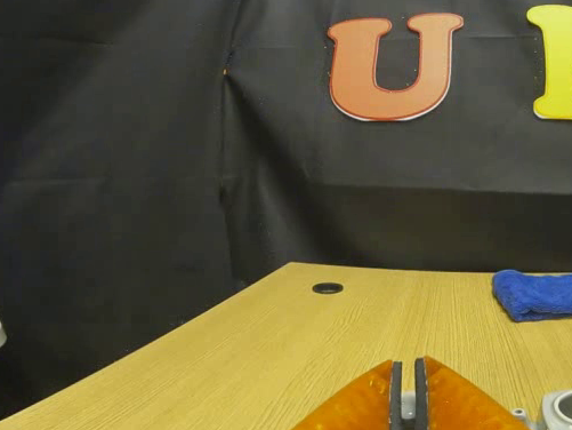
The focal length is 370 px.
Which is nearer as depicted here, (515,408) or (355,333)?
(515,408)

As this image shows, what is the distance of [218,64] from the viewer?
2.745ft

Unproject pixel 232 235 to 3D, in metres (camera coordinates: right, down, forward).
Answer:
(-0.134, 0.054, 0.887)

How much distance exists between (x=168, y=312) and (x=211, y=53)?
0.687 metres

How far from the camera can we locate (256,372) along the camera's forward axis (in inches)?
13.68

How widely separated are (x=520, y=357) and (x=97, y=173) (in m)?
0.780

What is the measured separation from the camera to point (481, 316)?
43.3 cm

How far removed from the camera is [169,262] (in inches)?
31.11

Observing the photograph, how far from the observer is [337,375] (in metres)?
0.332

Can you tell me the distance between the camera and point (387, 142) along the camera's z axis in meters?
0.704

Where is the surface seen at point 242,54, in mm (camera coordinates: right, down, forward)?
(-138, -448, 844)

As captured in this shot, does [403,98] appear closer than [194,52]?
Yes

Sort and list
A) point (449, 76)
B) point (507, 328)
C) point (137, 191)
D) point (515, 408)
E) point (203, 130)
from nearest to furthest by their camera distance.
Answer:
point (515, 408)
point (507, 328)
point (449, 76)
point (137, 191)
point (203, 130)

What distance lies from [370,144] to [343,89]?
159 mm

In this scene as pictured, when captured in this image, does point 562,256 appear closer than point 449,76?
Yes

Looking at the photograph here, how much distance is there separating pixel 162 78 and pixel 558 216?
2.923ft

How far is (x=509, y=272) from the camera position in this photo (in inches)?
20.57

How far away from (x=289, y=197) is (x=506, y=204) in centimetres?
46.7

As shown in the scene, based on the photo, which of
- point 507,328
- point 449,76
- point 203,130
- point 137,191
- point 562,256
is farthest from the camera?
point 203,130

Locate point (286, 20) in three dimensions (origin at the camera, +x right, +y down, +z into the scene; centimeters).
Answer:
(-4.0, -54.5, 80.3)

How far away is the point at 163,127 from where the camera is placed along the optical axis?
2.501 feet

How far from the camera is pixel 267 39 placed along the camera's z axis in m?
0.820

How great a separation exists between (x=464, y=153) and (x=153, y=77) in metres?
0.688
